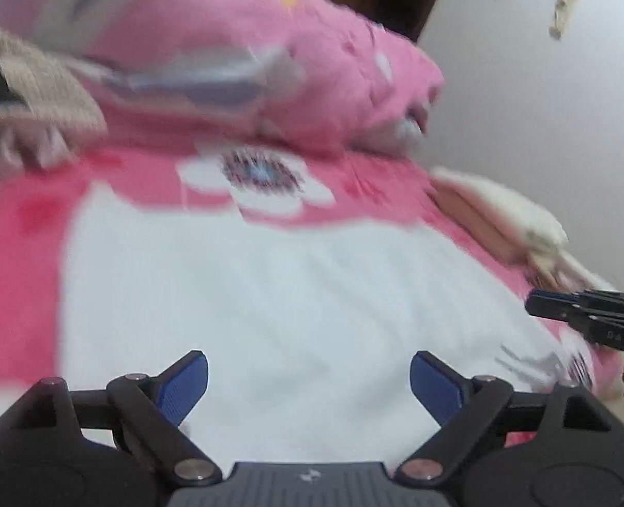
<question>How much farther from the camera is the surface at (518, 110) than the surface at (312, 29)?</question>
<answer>0.962 metres</answer>
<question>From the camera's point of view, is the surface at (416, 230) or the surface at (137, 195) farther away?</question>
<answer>the surface at (416, 230)</answer>
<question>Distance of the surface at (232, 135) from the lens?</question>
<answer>0.626 metres</answer>
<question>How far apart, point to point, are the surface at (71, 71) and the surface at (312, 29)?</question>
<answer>0.394 metres</answer>
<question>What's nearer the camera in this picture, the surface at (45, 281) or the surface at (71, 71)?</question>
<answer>the surface at (45, 281)</answer>
